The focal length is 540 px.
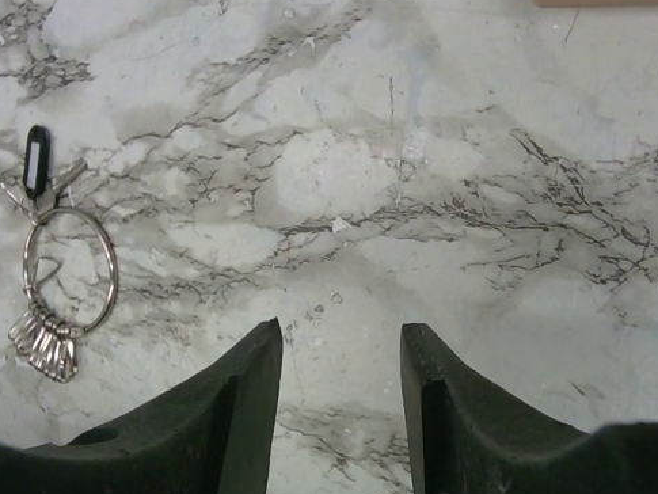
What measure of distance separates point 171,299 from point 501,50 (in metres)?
0.223

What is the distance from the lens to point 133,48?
0.320 meters

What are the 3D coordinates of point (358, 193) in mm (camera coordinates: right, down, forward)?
(15, -26, 261)

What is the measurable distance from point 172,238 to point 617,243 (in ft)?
0.768

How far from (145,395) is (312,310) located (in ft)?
0.446

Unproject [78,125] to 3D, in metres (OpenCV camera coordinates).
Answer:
(-0.157, -0.076, 0.346)

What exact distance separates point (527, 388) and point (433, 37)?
0.531 ft

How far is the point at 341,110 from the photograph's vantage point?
26.2 cm

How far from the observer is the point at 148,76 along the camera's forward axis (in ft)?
1.040

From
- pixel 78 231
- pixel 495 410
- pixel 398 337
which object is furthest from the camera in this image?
pixel 78 231

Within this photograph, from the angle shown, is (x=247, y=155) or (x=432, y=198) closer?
(x=432, y=198)

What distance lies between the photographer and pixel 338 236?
0.877ft

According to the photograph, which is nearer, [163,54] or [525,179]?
[525,179]

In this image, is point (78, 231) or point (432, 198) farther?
point (78, 231)

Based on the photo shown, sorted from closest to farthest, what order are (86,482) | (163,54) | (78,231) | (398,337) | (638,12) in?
(86,482), (638,12), (398,337), (163,54), (78,231)

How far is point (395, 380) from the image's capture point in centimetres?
25.8

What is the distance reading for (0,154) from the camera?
38.4 cm

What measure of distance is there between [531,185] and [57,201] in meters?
0.297

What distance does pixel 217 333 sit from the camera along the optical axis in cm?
30.7

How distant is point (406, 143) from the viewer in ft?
0.812

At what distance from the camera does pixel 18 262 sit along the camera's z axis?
385mm

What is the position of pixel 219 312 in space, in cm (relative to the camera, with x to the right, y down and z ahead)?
(-6.2, 3.7, 30.6)

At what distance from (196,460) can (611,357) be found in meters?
0.197
